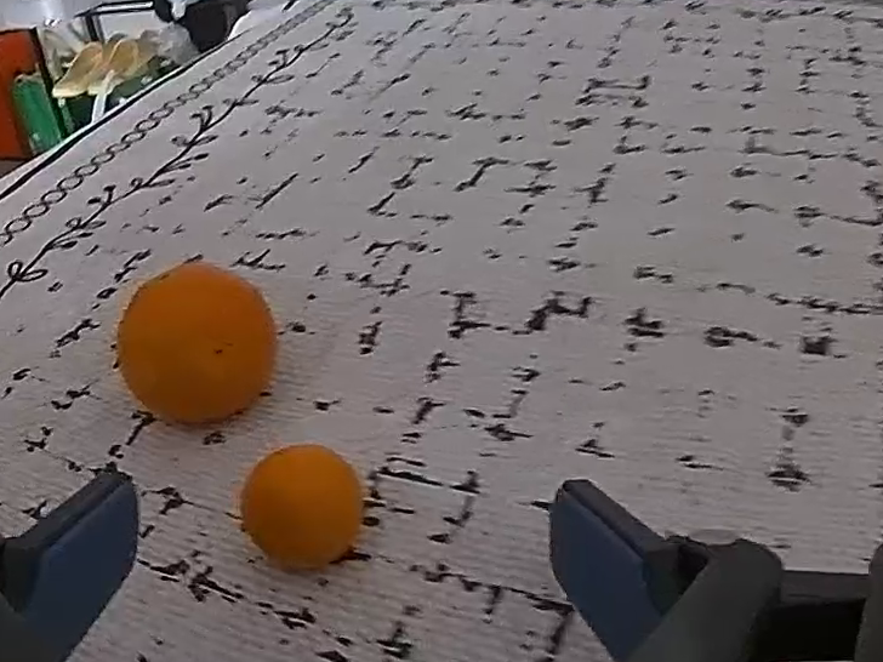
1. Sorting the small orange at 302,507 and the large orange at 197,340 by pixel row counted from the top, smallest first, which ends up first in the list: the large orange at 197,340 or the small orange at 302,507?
the large orange
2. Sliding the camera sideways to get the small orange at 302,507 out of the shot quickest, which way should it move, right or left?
right
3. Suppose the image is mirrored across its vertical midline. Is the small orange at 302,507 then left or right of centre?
right
